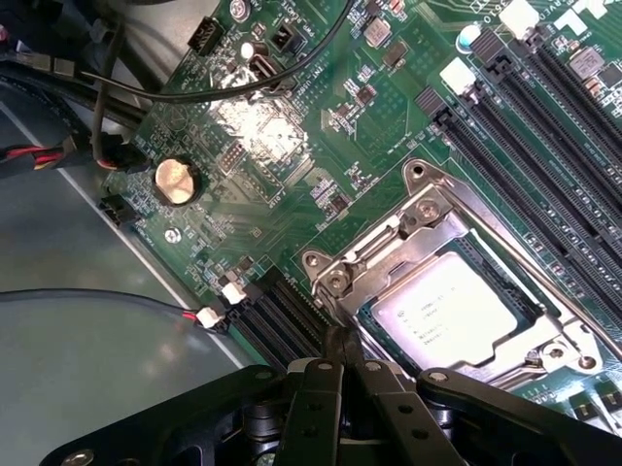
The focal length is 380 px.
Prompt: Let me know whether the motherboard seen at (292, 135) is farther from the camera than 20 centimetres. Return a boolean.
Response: false

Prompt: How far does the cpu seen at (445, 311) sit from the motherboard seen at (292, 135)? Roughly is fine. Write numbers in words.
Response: nine centimetres

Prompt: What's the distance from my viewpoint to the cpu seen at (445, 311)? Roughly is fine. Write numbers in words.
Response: fourteen centimetres

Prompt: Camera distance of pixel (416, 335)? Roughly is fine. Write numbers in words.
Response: fifteen centimetres

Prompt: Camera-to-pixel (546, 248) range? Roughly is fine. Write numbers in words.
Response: thirteen centimetres

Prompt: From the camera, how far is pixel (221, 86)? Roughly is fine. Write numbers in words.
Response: fifteen centimetres

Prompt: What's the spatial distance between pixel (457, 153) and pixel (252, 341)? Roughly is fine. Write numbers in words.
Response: twelve centimetres

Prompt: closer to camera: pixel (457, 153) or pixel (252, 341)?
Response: pixel (457, 153)

